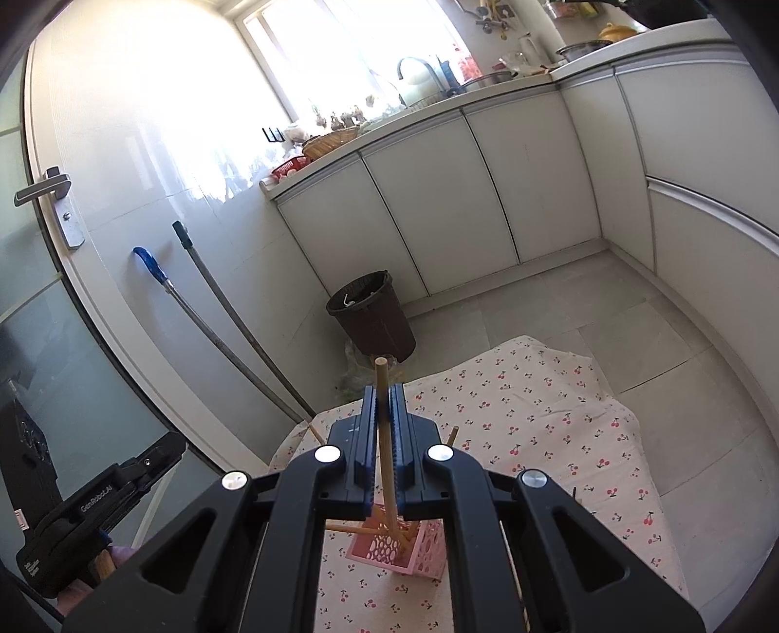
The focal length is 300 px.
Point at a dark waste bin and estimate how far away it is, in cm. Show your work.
Pixel: (366, 306)
Endpoints: (345, 332), (402, 311)
Size in the image = sqrt((402 - 345)^2 + (332 - 311)^2) = 61 px
Real size ≈ 21.4 cm
Distance from the camera = focal length * real size / size in the image = 300 * 21.4 / 61 = 105.2 cm
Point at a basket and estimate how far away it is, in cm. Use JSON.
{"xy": [320, 146], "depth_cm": 104.7}
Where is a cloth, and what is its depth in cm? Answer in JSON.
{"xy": [526, 405], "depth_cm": 40.3}
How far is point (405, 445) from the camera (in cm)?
8.7
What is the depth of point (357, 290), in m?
1.173
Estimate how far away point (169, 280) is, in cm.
53.6
